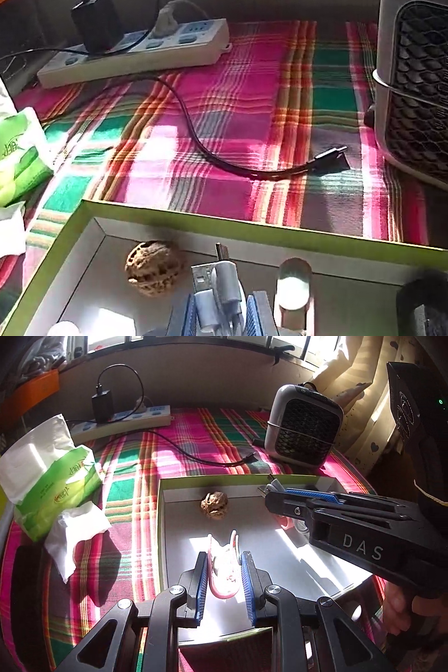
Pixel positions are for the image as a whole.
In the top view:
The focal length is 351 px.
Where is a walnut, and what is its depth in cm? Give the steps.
Position in the image: (155, 268)
Opposite edges: (137, 290), (170, 242)
Apparent span = √((170 - 137)² + (290 - 242)²) = 58 px
Actual span ≈ 2.9 cm
Distance = focal length × actual span / apparent span = 351 × 2.9 / 58 = 17.6 cm
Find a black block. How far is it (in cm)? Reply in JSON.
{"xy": [431, 334], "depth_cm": 11.9}
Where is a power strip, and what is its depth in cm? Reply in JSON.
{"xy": [135, 54], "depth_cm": 35.1}
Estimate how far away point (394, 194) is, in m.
0.190
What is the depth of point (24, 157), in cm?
25.0
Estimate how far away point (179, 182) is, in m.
0.234
